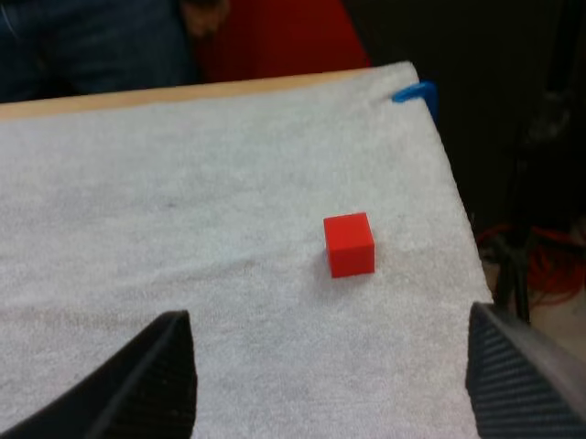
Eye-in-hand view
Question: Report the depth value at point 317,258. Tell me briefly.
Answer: Along the camera's viewing axis, point 317,258 is 52.1 cm out.

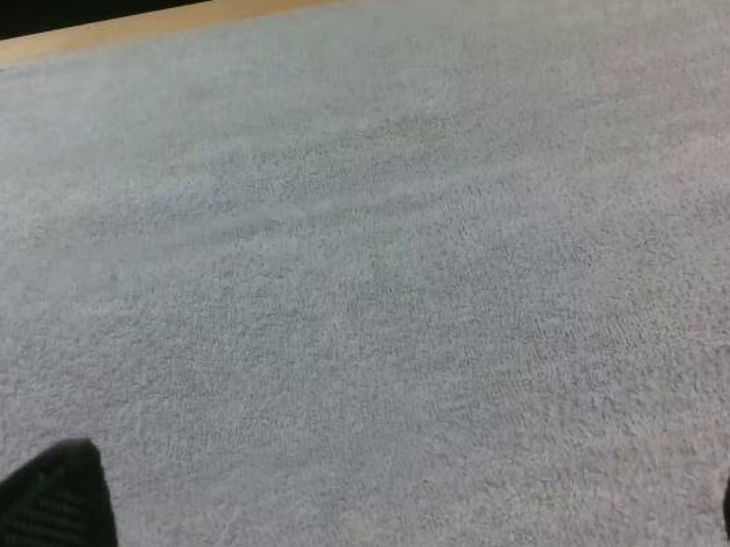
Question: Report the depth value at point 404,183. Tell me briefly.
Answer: Along the camera's viewing axis, point 404,183 is 38.8 cm out.

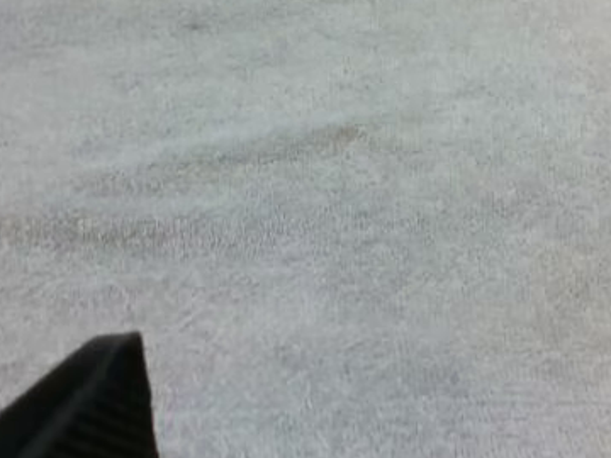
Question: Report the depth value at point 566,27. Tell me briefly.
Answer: Along the camera's viewing axis, point 566,27 is 49.9 cm out.

